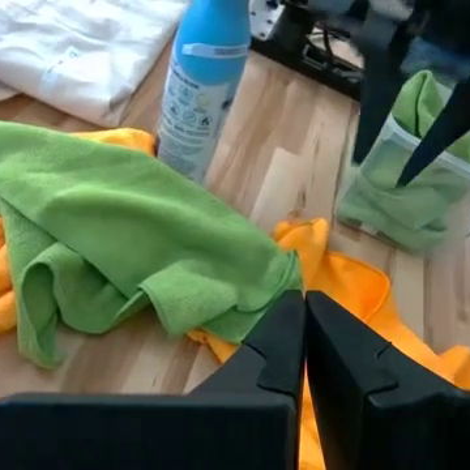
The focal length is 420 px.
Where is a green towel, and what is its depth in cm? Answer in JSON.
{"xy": [111, 222], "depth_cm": 34.4}
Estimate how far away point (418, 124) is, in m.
0.463
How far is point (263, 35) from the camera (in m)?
0.682
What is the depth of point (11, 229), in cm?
32.1
